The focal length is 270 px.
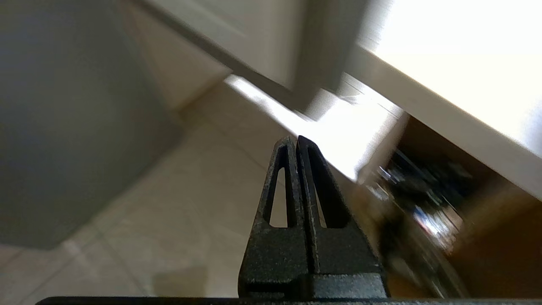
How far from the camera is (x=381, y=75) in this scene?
1.078 ft

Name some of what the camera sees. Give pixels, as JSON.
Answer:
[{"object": "tiled floor", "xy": [169, 203]}]

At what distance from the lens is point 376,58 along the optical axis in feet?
1.059

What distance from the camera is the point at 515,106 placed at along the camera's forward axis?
0.281m
